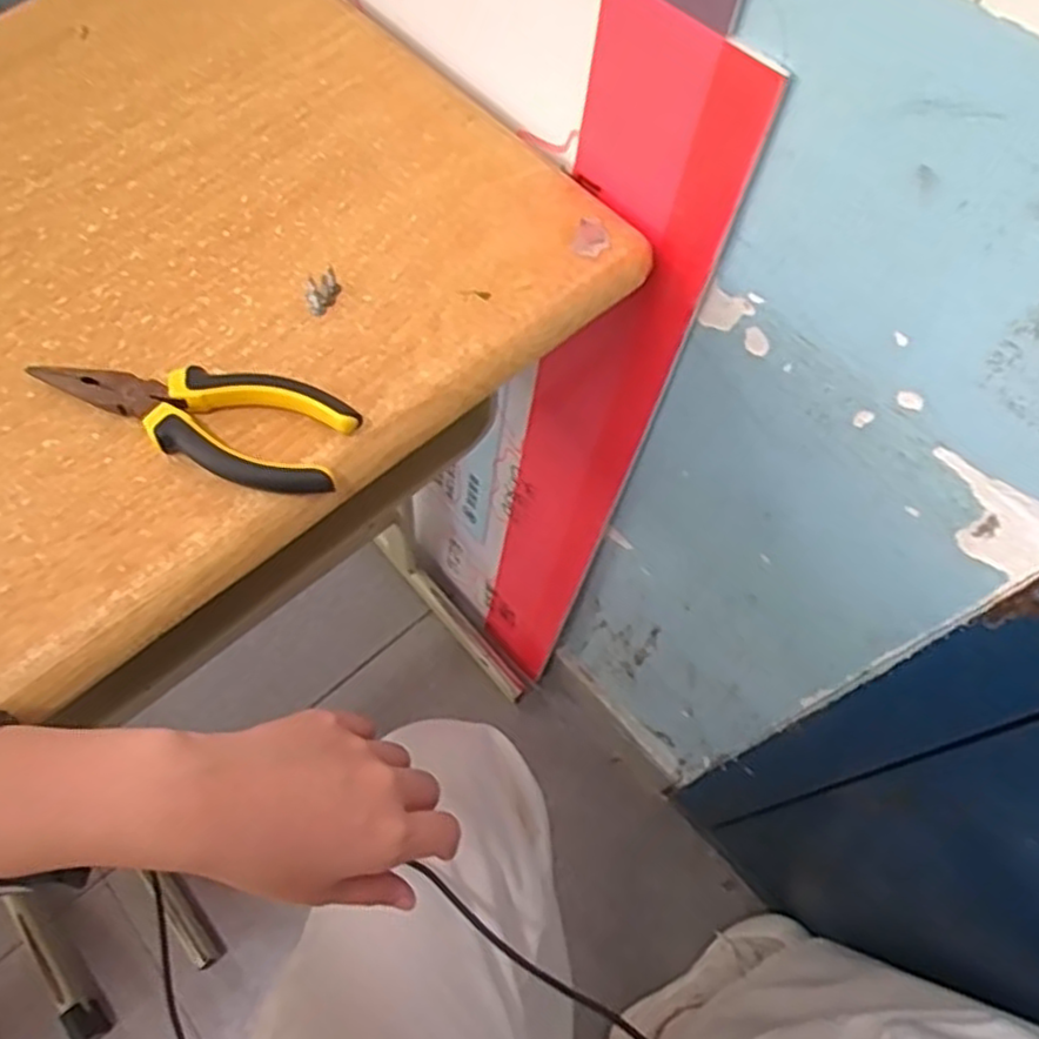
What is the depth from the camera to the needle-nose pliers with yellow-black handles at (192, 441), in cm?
38.2
